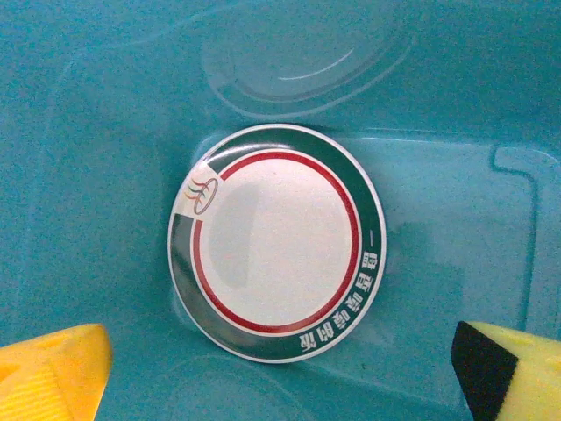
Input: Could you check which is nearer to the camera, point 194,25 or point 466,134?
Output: point 194,25
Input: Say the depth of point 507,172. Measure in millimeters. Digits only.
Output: 223
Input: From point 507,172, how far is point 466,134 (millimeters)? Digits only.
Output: 36
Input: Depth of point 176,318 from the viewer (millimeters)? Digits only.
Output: 293
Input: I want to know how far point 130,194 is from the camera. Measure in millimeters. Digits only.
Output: 257
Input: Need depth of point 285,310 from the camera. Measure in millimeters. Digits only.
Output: 252
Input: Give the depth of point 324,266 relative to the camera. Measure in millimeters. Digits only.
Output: 244
